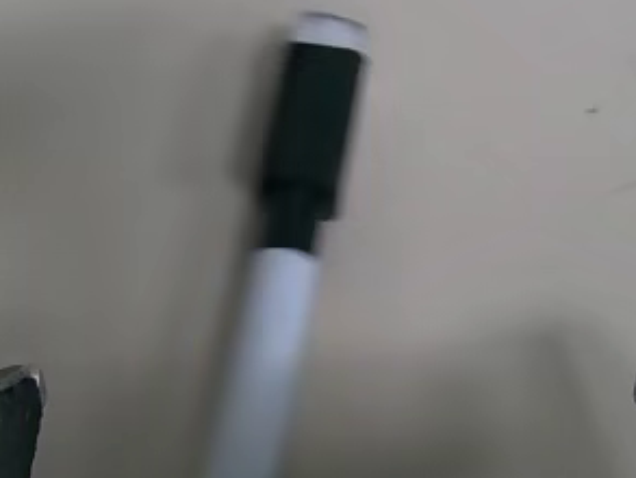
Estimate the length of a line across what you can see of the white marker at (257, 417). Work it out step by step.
Real size ≈ 1.1 cm
Edges: (211, 408), (290, 424)
Size in pixels = sqrt((290 - 211)^2 + (424 - 408)^2) = 81 px
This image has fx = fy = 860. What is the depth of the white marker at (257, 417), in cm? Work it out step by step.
Distance from the camera = focal length * real size / size in pixels = 860 * 1.1 / 81 = 11.7 cm
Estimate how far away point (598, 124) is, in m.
0.131
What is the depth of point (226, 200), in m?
0.126
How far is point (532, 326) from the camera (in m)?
0.119
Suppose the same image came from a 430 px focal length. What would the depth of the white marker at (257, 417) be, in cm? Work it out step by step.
Distance from the camera = focal length * real size / size in pixels = 430 * 1.1 / 81 = 5.8 cm
